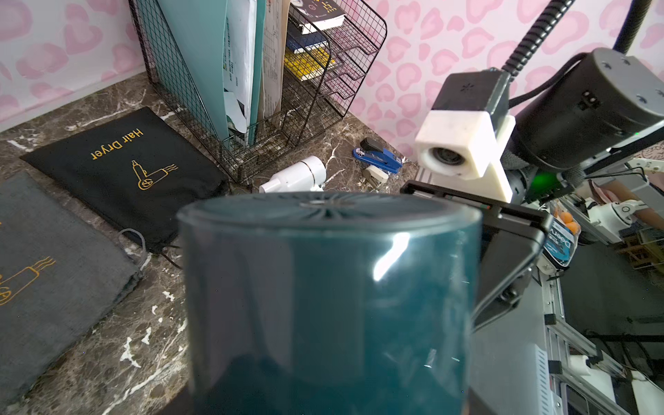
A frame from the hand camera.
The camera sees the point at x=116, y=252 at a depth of 361 mm.
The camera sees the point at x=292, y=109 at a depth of 656 mm.
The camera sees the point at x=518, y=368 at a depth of 567 mm.
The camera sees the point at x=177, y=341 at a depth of 355 mm.
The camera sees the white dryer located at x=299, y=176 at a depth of 489 mm.
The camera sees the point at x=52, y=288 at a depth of 326 mm.
